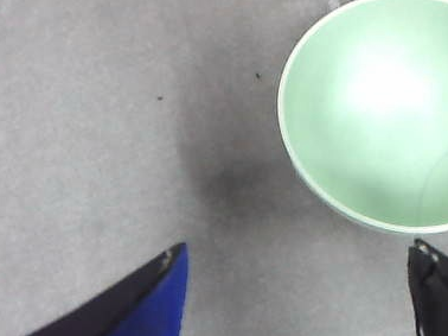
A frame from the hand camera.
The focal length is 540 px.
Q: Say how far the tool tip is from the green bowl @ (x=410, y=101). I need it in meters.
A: 0.276
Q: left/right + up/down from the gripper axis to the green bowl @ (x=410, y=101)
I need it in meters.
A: right by 0.077 / down by 0.030
